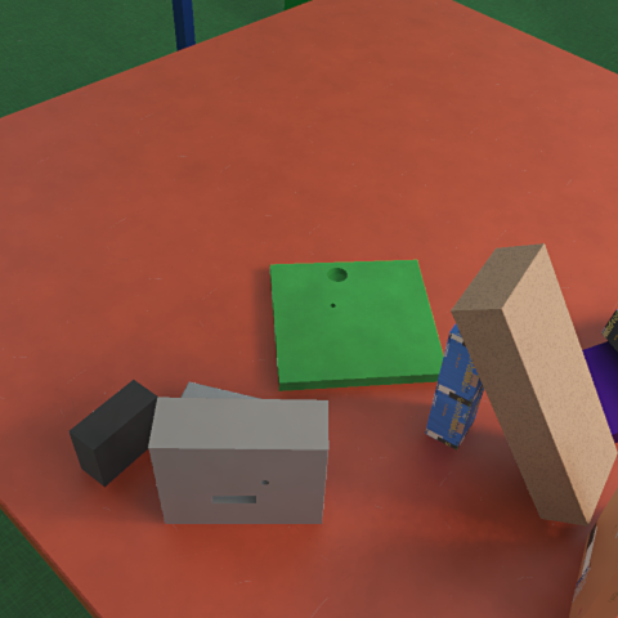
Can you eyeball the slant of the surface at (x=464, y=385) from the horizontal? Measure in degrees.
90
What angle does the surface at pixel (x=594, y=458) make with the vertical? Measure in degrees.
33
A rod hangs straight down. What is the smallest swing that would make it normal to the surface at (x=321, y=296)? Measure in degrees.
0
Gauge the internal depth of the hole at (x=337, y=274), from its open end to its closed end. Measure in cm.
0.9
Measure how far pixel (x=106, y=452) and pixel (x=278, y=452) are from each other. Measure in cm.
17.4
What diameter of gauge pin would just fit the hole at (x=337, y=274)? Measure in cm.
2.4
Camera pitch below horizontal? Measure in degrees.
46
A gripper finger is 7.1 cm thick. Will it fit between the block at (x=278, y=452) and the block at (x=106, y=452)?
No.
